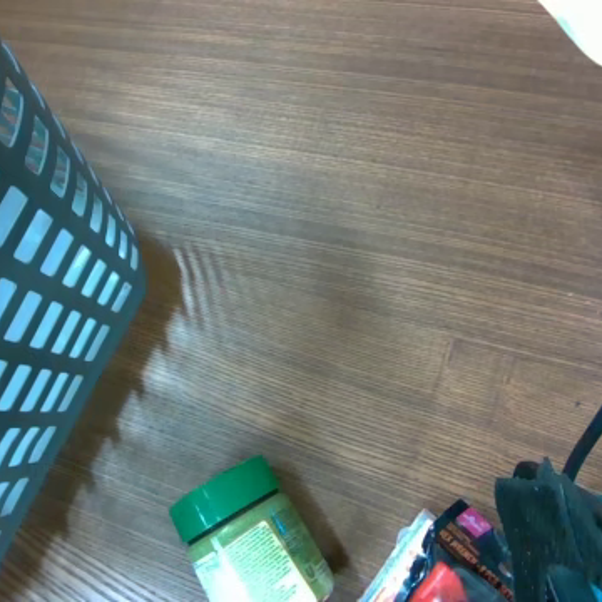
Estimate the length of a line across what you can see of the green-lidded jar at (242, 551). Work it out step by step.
Real span ~ 6.2 cm
Edge pixels: (198, 573), (301, 522)
Span in pixels = sqrt((301 - 198)**2 + (573 - 522)**2) = 115 px
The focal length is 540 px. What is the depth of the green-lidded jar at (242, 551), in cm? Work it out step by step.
Depth = focal length * real span / span in pixels = 540 * 6.2 / 115 = 29.1 cm
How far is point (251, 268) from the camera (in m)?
0.394
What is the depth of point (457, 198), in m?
0.372
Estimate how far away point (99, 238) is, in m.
0.300
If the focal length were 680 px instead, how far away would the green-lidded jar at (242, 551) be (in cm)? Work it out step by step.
Depth = focal length * real span / span in pixels = 680 * 6.2 / 115 = 36.7 cm
